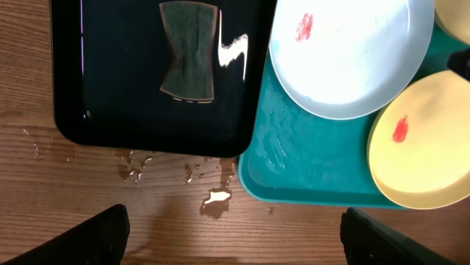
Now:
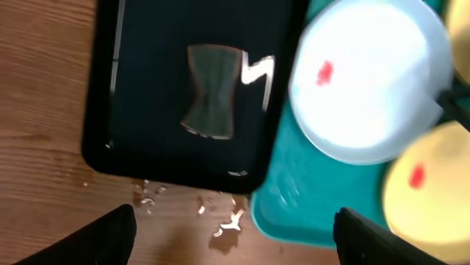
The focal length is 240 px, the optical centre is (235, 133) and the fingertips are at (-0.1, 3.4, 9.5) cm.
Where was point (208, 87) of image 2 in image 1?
[185, 47]
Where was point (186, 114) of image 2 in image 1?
[164, 79]
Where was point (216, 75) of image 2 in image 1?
[192, 34]
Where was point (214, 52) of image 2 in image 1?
[188, 8]
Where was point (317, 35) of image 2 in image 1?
out of view
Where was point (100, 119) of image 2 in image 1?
[73, 89]
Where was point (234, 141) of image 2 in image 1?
[217, 105]
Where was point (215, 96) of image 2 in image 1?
[193, 57]
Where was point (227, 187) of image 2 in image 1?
[213, 152]
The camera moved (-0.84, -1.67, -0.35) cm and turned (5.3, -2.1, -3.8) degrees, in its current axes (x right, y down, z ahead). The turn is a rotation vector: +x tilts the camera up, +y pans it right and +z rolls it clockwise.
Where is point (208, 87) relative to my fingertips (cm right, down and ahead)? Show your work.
In image 1: (185, 47)
Lens distortion: small
With the camera's turn undone = (185, 47) rotated by (-5.3, 2.1, 3.8) degrees = (200, 69)
Shift in y = 69 − 87 = -18 px
Pixels from centre = 69 − 133 = -64 px
Depth = (focal length × move down − pixels from centre × move ahead) / shift = (240 × (-1.67) − (-64) × (-0.35)) / (-18) = (-400.8 − 22.4) / (-18) = -423.2 / (-18) = 23.5 cm
Right of the camera = (x − centre x) × depth / focal length = (208 − 235) × 23.5 / 240 = -2.6 cm
Down from the camera = (y − centre y) × depth / focal length = (87 − 133) × 23.5 / 240 = -4.5 cm
Offset = (right, down, depth) − fingertips = (-2.6, -4.5, 23.5) − (-0.1, 3.4, 9.5) = (-2.5, -7.9, 14.0) cm
Would the fingertips close on that exact spot? no
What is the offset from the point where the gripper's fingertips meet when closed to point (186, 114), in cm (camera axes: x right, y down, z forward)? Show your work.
In image 1: (164, 79)
Lens distortion: small
With the camera's turn undone = (164, 79) rotated by (-5.3, 2.1, 3.8) degrees = (177, 98)
Shift in y = 98 − 114 = -16 px
Pixels from centre = 98 − 133 = -35 px
Depth = (focal length × move down − pixels from centre × move ahead) / shift = (240 × (-1.67) − (-35) × (-0.35)) / (-16) = (-400.8 − 12.25) / (-16) = -413.05 / (-16) = 25.8 cm
Right of the camera = (x − centre x) × depth / focal length = (186 − 235) × 25.8 / 240 = -5.3 cm
Down from the camera = (y − centre y) × depth / focal length = (114 − 133) × 25.8 / 240 = -2.0 cm
Offset = (right, down, depth) − fingertips = (-5.3, -2.0, 25.8) − (-0.1, 3.4, 9.5) = (-5.2, -5.4, 16.3) cm
Would the fingertips close on that exact spot? no
